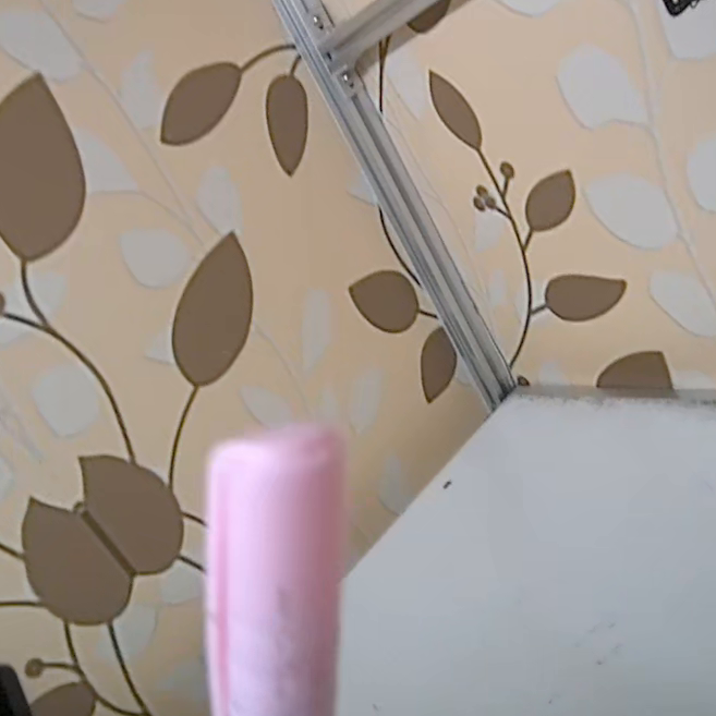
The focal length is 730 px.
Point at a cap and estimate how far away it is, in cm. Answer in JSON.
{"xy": [277, 638], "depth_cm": 7.6}
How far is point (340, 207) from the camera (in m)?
0.839
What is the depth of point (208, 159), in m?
0.755
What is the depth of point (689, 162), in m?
0.579
